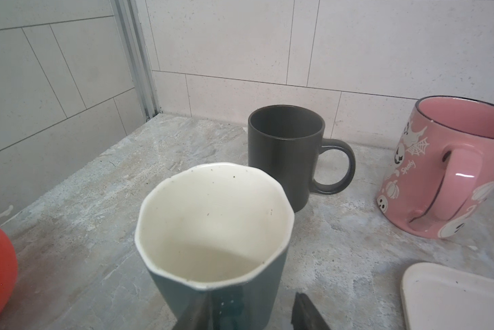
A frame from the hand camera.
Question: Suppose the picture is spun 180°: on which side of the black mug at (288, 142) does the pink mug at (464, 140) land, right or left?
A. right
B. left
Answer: B

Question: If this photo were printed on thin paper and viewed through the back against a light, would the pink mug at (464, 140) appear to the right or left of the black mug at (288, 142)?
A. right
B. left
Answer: B

